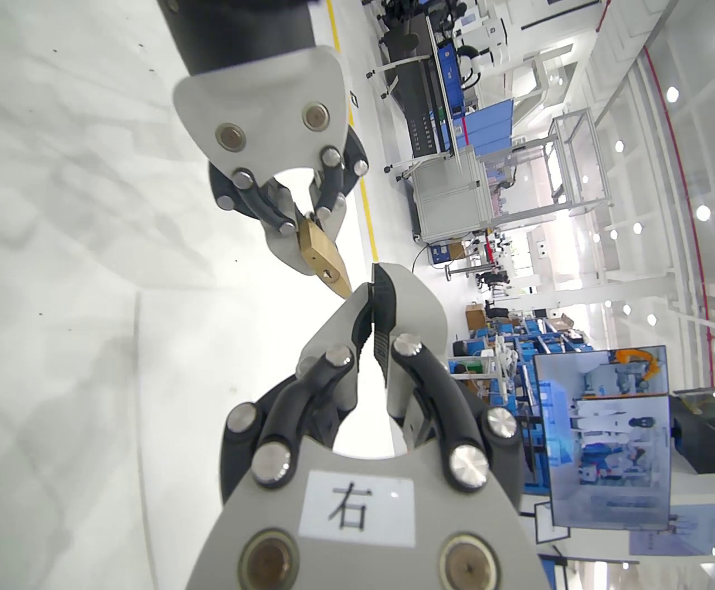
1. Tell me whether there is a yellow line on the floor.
Yes, there is a yellow line on the floor.
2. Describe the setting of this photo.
It is a large, brightly lit indoor workshop or lab with equipment along one side.
3. Tell me the distance from the camera to the point at pixel (319, 258). (Unit: m) Digits only.
0.164
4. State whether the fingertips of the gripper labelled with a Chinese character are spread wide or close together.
Close together
5. whats closer to the camera the surface at (408, 75) or the surface at (263, 99)
surface at (263, 99)
